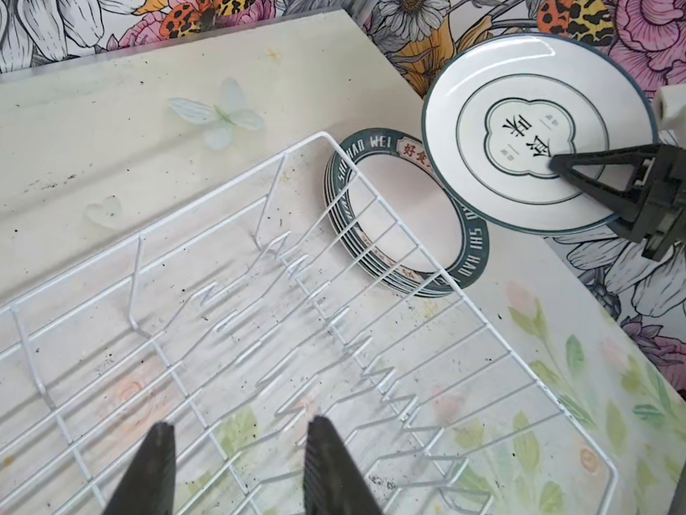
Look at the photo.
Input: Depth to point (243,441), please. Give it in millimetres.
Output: about 377 millimetres
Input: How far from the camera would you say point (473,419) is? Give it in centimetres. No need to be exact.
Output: about 51 centimetres
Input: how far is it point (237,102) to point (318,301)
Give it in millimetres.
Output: about 247 millimetres
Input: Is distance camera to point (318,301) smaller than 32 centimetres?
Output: no
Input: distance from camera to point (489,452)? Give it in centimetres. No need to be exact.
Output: about 50 centimetres
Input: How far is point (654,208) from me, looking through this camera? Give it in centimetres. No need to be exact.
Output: about 41 centimetres
